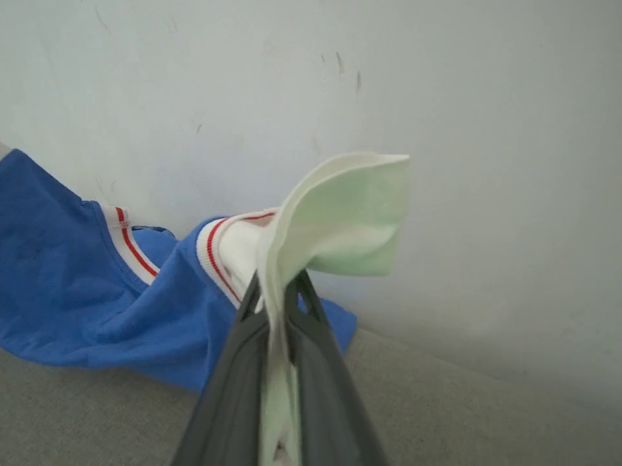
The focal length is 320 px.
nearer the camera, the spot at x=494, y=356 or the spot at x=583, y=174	The spot at x=583, y=174
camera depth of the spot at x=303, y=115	11.6 in
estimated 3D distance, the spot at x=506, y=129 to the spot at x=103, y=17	15.9 in
